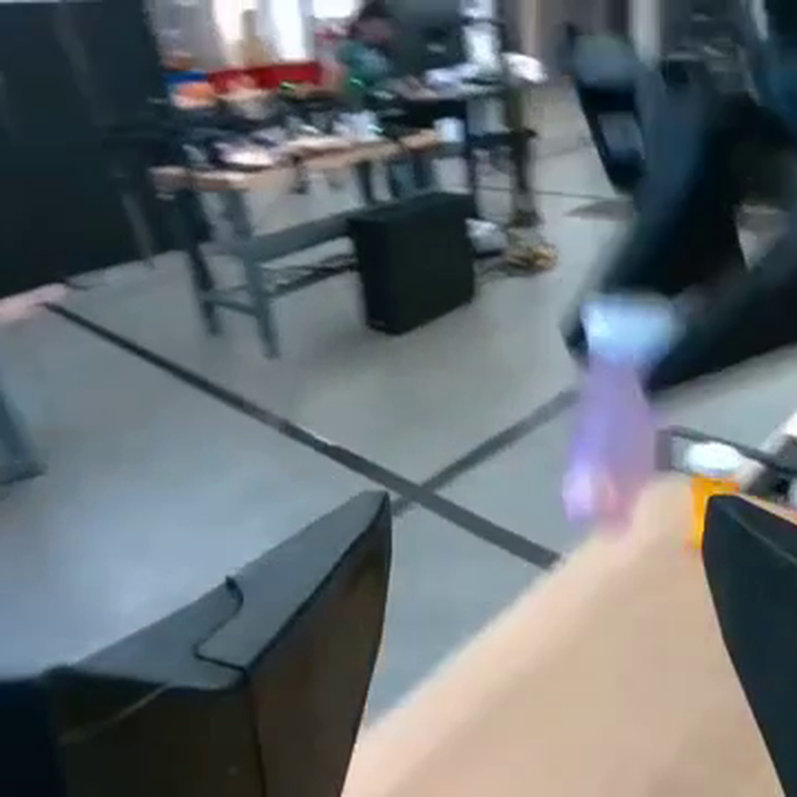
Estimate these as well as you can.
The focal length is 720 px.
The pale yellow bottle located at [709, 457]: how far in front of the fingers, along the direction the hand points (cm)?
27 centimeters

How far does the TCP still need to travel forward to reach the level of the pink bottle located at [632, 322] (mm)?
72 millimeters

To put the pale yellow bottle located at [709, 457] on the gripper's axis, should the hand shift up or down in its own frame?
Down

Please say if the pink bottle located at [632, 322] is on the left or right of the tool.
Right

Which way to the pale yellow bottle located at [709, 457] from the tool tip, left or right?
Right

